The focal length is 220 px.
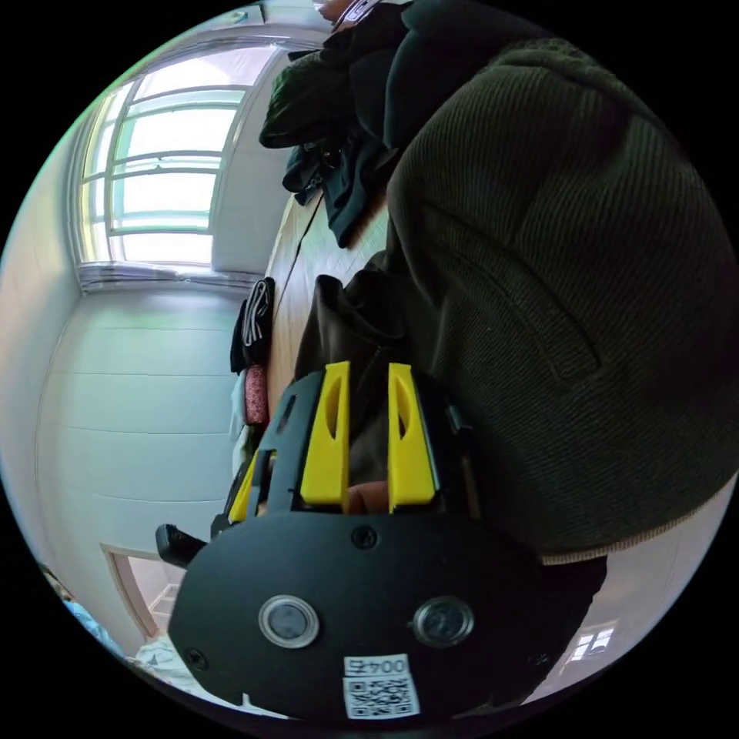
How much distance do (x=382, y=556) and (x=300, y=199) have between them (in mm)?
999

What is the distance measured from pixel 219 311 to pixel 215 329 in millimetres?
309

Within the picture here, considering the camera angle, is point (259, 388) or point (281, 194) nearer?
point (259, 388)

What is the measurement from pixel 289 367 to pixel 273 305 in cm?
60.3

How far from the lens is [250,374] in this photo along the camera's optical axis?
121.4 cm

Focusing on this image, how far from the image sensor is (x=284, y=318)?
79.9 cm

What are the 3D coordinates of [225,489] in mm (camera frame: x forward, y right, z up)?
(1602, -1396, -1070)

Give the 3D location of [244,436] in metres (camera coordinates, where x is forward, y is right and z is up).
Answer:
(1.030, -0.696, -0.325)

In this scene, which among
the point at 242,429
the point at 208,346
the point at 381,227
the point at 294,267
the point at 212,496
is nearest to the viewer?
the point at 381,227

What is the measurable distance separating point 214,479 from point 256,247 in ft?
8.49

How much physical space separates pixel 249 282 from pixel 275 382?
7.543ft

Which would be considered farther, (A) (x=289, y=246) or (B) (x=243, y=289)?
(B) (x=243, y=289)

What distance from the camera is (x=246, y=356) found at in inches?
42.83

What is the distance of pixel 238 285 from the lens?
242.0 centimetres

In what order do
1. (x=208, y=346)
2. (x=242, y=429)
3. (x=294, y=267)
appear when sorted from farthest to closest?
(x=208, y=346), (x=242, y=429), (x=294, y=267)

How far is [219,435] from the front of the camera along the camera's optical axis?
1.80 m

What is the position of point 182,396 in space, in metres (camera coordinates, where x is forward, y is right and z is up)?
(1.739, -1.997, -0.199)

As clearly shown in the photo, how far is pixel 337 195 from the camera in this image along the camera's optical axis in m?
0.35

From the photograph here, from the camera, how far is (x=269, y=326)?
3.516 feet

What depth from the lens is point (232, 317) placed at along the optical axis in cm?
243.4

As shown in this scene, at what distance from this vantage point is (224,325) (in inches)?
92.08

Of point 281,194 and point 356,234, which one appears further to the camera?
point 281,194

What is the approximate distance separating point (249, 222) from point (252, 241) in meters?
0.24
